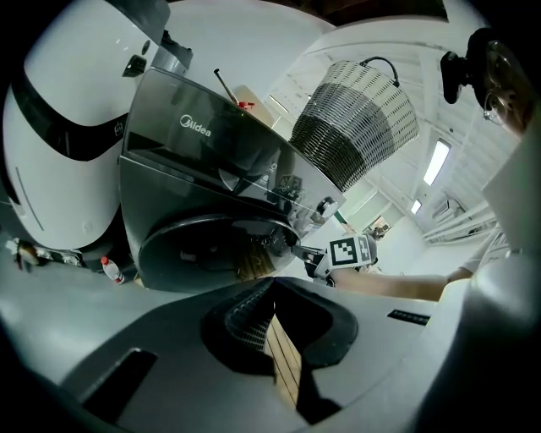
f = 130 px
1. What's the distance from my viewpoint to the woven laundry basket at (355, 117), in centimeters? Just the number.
28.8
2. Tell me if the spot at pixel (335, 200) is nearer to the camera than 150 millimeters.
No
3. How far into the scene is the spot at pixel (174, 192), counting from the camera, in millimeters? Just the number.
184
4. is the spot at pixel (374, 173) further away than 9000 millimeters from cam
No
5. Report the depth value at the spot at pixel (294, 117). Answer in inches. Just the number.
127.9
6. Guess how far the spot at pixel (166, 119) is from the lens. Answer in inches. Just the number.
4.5
